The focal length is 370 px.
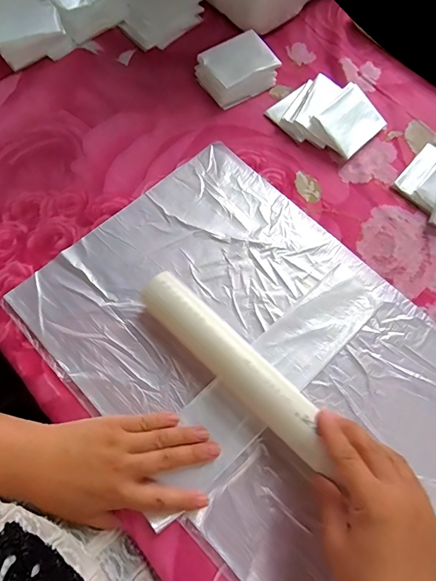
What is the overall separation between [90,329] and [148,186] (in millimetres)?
172

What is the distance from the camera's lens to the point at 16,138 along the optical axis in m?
0.426

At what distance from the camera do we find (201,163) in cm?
42.8

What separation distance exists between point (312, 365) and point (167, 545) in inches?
7.69

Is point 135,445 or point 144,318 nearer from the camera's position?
point 135,445

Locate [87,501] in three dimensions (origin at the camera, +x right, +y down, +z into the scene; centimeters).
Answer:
(-10.2, 16.5, 28.7)

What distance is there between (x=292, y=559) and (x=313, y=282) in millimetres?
244

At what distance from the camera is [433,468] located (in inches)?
12.75

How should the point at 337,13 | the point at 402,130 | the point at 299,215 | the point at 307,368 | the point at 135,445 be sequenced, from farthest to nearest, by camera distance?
1. the point at 337,13
2. the point at 402,130
3. the point at 299,215
4. the point at 307,368
5. the point at 135,445

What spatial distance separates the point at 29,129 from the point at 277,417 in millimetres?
416

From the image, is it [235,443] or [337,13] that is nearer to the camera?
[235,443]

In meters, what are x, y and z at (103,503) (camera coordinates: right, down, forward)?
(-0.090, 0.168, 0.290)

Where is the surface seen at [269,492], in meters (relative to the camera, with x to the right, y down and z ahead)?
(0.044, 0.172, 0.312)

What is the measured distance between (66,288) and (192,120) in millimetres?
250

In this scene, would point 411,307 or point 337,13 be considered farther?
point 337,13

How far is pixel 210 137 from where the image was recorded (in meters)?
0.439

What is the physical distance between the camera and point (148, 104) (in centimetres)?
45.1

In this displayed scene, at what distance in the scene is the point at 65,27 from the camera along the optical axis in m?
0.458

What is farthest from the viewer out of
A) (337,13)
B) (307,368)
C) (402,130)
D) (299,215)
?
(337,13)

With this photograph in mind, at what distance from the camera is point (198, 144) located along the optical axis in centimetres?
43.5

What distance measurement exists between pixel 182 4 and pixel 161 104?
15.7 centimetres

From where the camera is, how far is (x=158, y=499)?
29.5 centimetres

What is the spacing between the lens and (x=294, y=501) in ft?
1.021
